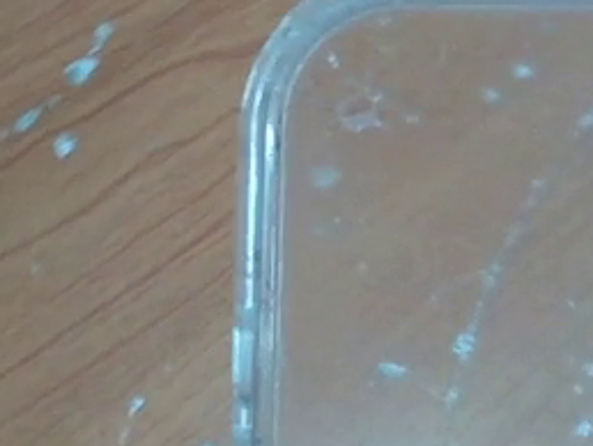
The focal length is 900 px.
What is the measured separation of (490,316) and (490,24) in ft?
0.24

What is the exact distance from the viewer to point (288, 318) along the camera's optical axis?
7.84 inches

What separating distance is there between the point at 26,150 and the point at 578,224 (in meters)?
0.14

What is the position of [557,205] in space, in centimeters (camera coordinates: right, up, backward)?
(6.6, 0.4, -23.5)

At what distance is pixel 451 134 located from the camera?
0.22m

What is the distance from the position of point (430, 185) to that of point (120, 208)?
3.01 inches

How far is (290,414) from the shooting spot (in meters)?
0.20

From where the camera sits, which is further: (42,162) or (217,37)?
(217,37)

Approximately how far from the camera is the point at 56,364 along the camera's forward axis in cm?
17.7

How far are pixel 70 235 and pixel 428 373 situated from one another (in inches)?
3.52

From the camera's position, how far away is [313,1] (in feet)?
0.70

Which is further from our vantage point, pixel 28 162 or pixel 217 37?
pixel 217 37

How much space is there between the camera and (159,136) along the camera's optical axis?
0.19m

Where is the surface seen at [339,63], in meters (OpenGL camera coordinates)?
(0.010, 0.037, -0.213)

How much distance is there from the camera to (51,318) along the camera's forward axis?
0.18 metres

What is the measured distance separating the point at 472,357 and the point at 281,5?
0.09 metres

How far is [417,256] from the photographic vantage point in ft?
0.71

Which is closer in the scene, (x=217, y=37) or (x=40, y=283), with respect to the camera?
(x=40, y=283)

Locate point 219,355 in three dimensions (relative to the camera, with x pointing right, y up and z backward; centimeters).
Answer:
(-1.7, -2.8, -19.2)

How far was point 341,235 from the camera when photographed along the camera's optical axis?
8.17 inches

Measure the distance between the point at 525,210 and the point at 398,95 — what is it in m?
0.04
